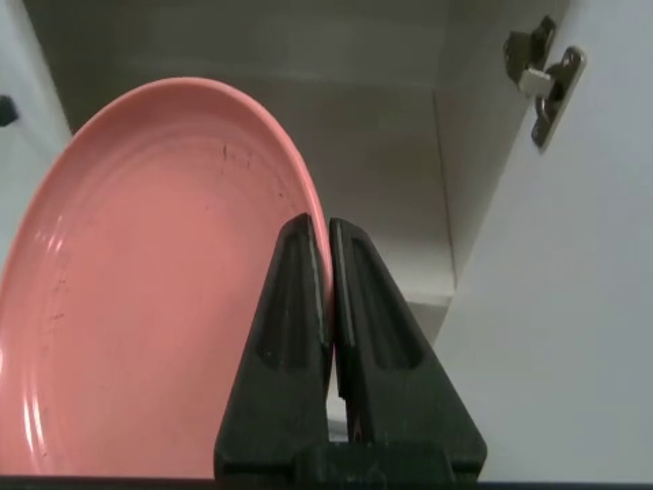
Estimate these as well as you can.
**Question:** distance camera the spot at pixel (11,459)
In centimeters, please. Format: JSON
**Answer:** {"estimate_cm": 16.3}

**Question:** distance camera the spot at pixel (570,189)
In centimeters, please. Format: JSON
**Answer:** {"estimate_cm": 25.7}

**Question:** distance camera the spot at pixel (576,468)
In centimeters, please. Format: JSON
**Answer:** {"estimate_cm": 24.5}

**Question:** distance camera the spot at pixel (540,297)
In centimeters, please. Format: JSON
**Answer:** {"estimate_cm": 28.8}

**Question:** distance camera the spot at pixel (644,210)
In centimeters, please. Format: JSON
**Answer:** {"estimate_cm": 20.0}

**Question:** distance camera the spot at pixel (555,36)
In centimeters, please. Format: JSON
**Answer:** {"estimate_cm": 27.6}

